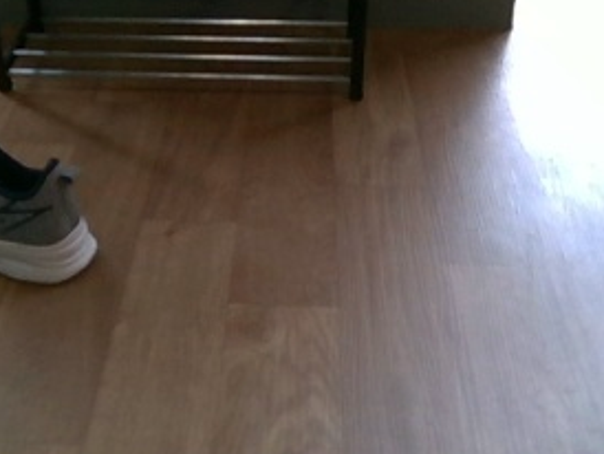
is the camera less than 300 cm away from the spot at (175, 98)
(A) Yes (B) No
(A)
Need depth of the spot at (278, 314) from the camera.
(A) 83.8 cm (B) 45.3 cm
(A)
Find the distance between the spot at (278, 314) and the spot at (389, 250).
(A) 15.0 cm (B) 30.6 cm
(A)
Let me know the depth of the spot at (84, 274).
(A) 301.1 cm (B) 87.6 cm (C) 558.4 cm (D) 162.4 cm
(B)
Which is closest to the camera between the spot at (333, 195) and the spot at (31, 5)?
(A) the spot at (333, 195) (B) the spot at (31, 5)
(A)
